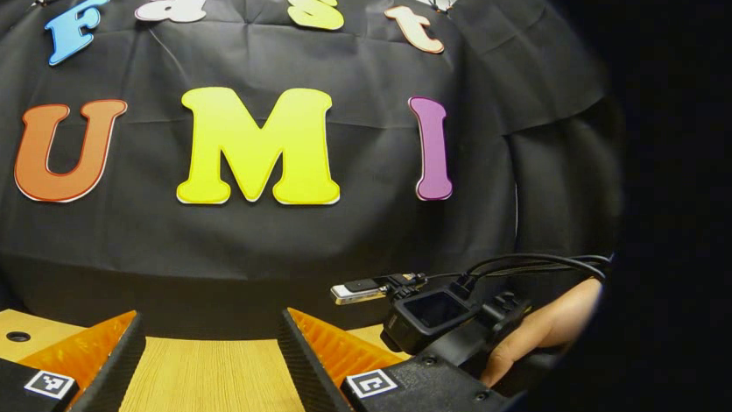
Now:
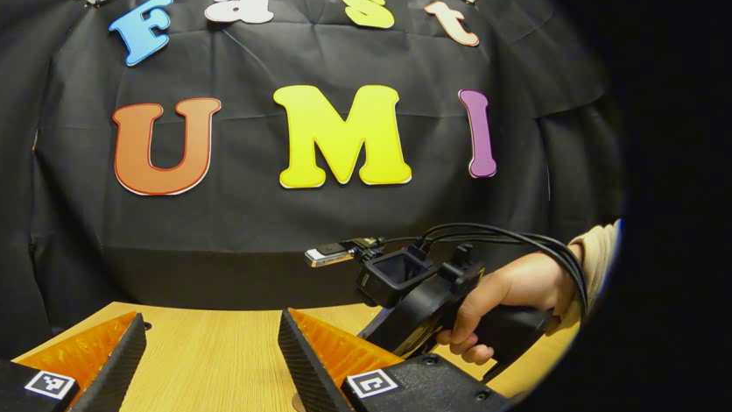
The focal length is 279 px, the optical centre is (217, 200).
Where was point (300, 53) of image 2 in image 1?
[224, 54]
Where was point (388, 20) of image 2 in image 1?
[336, 21]
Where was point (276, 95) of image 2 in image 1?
[184, 98]
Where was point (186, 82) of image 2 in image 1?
[99, 83]
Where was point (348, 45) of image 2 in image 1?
[284, 46]
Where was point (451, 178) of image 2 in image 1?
[392, 200]
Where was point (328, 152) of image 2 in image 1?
[236, 164]
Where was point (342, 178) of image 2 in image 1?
[251, 194]
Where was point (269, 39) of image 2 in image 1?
[193, 38]
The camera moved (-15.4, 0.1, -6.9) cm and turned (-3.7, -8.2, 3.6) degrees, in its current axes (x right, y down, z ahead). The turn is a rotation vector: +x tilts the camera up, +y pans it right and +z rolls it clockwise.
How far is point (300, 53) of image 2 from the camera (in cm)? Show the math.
In image 1: (224, 54)
Lens distortion: too large to triangulate
Depth by eye ~ 65.4 cm
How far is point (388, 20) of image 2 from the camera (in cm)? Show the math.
In image 1: (336, 21)
Lens distortion: too large to triangulate
Depth by eye ~ 60.7 cm
